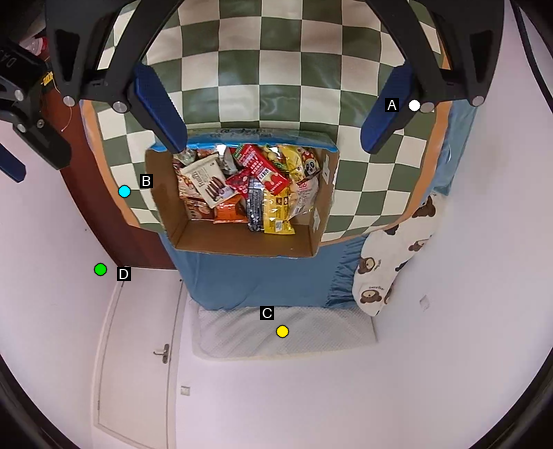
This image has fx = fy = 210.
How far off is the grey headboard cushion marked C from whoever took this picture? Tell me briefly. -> Estimated at 1550mm.
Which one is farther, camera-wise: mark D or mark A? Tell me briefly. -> Mark D is more distant.
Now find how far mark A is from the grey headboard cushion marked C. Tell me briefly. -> I'd say 1789mm.
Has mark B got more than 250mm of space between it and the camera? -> Yep.
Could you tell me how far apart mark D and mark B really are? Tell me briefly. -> That's roughly 1951mm.
